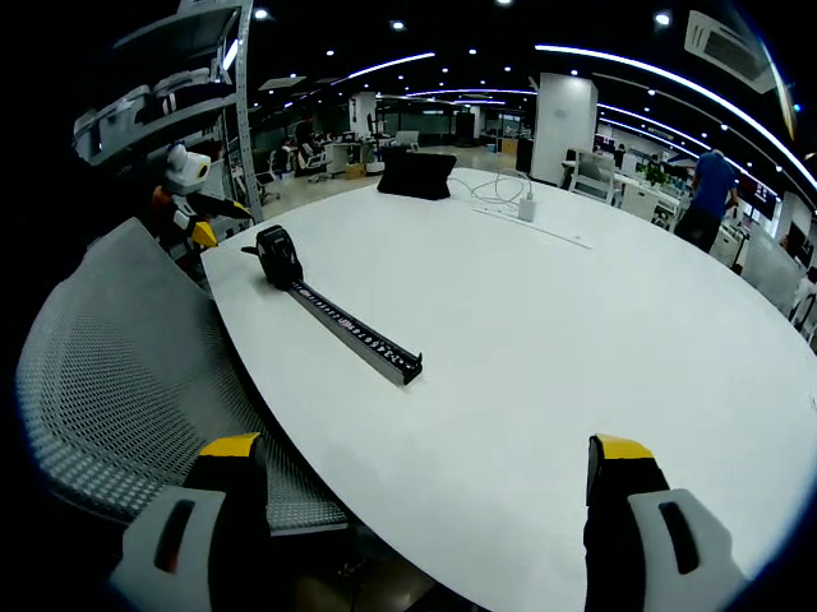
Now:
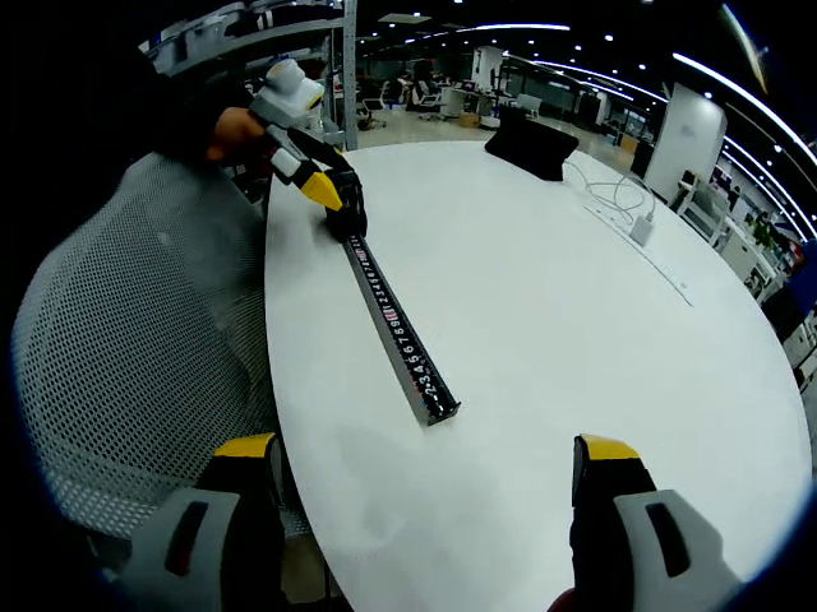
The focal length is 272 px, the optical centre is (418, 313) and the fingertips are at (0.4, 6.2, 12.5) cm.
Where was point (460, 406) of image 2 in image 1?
[421, 359]
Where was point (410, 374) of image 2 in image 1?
[376, 353]
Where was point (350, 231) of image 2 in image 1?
[290, 279]
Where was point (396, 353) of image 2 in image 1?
[361, 346]
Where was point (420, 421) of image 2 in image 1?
[397, 384]
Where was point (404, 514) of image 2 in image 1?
[405, 465]
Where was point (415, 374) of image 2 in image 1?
[380, 353]
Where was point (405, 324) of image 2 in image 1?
[359, 325]
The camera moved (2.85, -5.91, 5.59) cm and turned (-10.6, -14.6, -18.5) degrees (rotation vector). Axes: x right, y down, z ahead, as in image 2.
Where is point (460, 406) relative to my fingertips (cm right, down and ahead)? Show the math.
In image 1: (421, 359)
Lens distortion: small
Without the rotation = (421, 359) rotated by (10.6, 14.6, 18.5) degrees = (483, 319)
Disparity in y = 319 − 406 = -87 px
Pixels from centre = 319 − 313 = 6 px
Depth = (focal length × move down − pixels from centre × move ahead) ÷ disparity = (272 × (-5.91) − 6 × 5.59) ÷ (-87) = (-1607.52 − 33.54) ÷ (-87) = -1641.06 ÷ (-87) = 18.9 cm
Right of the camera ≈ 3.0 cm
Down from the camera ≈ 6.7 cm
Offset = (right, down, depth) − fingertips = (3.0, 6.7, 18.9) − (0.4, 6.2, 12.5) = (2.6, 0.5, 6.4) cm
If I closed now, would that point be between the fingertips? no
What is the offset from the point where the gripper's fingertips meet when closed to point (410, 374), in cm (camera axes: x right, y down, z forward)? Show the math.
In image 1: (376, 353)
Lens distortion: small
Without the rotation = (376, 353) rotated by (10.6, 14.6, 18.5) degrees = (442, 299)
Disparity in y = 299 − 374 = -75 px
Pixels from centre = 299 − 313 = -14 px
Depth = (focal length × move down − pixels from centre × move ahead) ÷ disparity = (272 × (-5.91) − (-14) × 5.59) ÷ (-75) = (-1607.52 − (-78.26)) ÷ (-75) = -1529.26 ÷ (-75) = 20.4 cm
Right of the camera = (x − centre x) × depth ÷ focal length = (410 − 418) × 20.4 ÷ 272 = -0.6 cm
Down from the camera = (y − centre y) × depth ÷ focal length = (374 − 313) × 20.4 ÷ 272 = 4.6 cm
Offset = (right, down, depth) − fingertips = (-0.6, 4.6, 20.4) − (0.4, 6.2, 12.5) = (-1.0, -1.6, 7.9) cm
If I closed now, would that point be between the fingertips? no
